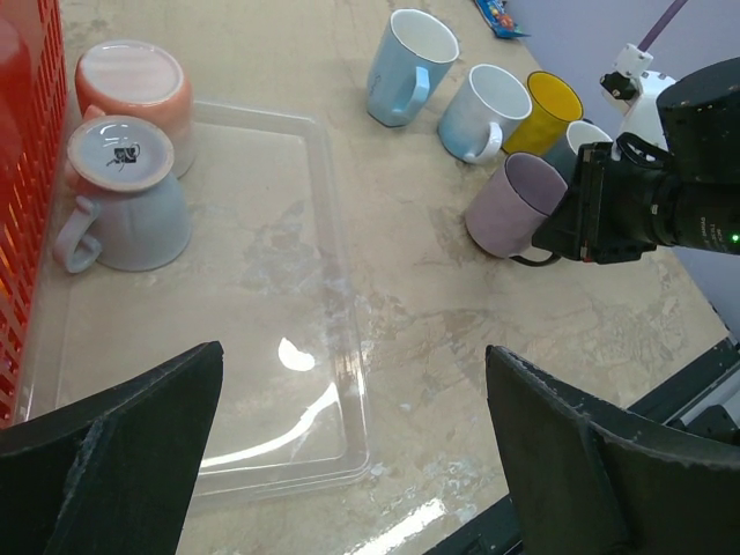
**Question:** Suppose two copies of the purple mug located at (538,182) slid sideways at the same speed in opposite directions. Which way, left or right, is the one that exits the photo first going?
**Answer:** right

**Question:** In a Ken Burns effect going from the purple mug located at (538,182) to the light blue mug located at (407,78), does the view drift right or left?
**Answer:** left

